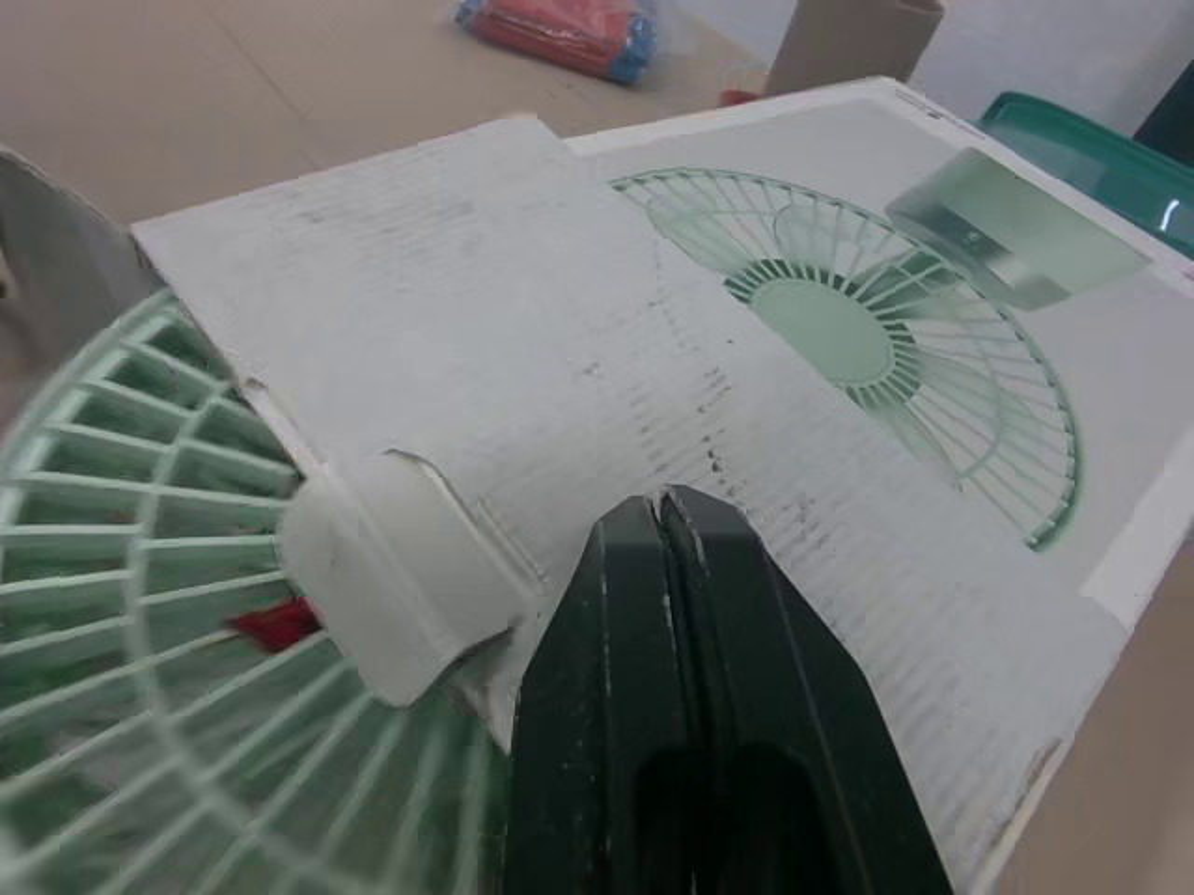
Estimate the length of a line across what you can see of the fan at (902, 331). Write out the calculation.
True size ≈ 10.2 cm
Edges: (718, 170), (1076, 483)
Apparent size = √((1076 - 718)² + (483 - 170)²) = 476 px
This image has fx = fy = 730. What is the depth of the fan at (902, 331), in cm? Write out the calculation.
Depth = focal length · true size / apparent size = 730 · 10.2 / 476 = 15.6 cm
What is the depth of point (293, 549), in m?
0.093
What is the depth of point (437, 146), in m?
0.148
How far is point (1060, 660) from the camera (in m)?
0.101
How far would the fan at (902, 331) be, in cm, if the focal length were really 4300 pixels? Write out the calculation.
Depth = focal length · true size / apparent size = 4300 · 10.2 / 476 = 92.1 cm
